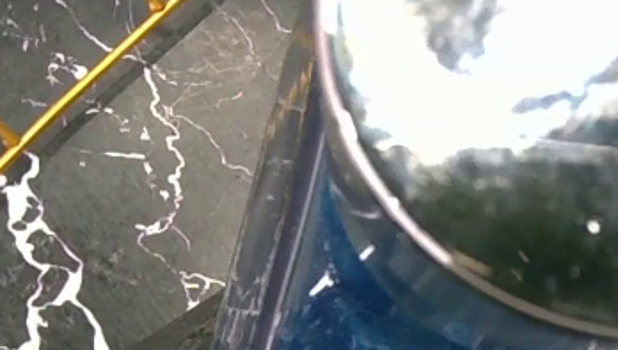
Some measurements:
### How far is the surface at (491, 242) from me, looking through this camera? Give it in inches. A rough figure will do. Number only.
3

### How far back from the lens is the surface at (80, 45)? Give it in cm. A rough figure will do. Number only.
38

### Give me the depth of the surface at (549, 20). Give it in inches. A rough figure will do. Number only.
3

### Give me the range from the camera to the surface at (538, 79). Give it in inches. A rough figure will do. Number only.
3

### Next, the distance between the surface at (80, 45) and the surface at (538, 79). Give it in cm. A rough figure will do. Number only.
34

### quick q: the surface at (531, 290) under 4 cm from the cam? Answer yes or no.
no

